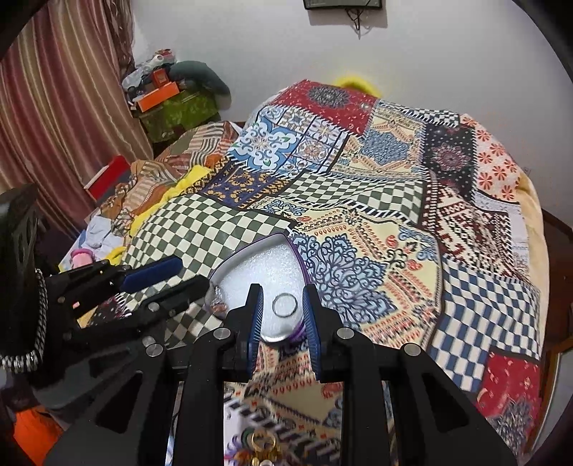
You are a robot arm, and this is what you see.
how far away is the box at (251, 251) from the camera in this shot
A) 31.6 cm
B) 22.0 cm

B) 22.0 cm

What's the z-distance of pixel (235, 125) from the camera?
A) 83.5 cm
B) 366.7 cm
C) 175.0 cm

A) 83.5 cm

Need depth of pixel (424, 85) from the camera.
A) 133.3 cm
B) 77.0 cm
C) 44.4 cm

B) 77.0 cm

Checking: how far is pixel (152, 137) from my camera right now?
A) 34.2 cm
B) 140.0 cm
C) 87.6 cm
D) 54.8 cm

B) 140.0 cm

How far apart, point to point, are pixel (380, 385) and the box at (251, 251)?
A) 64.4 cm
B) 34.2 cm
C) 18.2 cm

C) 18.2 cm

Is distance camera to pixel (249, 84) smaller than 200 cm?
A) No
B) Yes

B) Yes

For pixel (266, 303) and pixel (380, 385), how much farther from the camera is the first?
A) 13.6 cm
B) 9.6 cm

A) 13.6 cm

